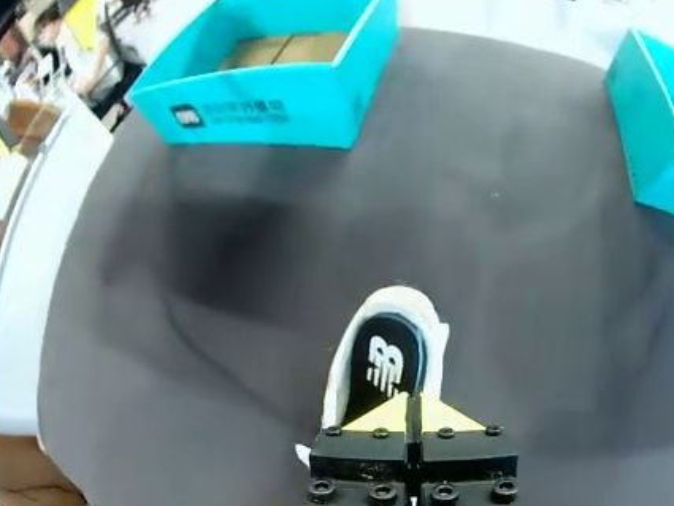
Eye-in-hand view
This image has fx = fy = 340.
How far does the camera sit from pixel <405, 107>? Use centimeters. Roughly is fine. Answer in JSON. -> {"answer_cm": 45}
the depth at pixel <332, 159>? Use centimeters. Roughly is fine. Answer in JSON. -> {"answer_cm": 44}
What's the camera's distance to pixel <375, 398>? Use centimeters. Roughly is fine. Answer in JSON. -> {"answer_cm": 26}
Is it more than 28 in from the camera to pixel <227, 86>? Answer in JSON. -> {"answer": false}
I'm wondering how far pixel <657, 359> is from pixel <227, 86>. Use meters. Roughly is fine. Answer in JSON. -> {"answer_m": 0.64}
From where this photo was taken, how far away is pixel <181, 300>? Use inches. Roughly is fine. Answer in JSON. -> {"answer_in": 16}
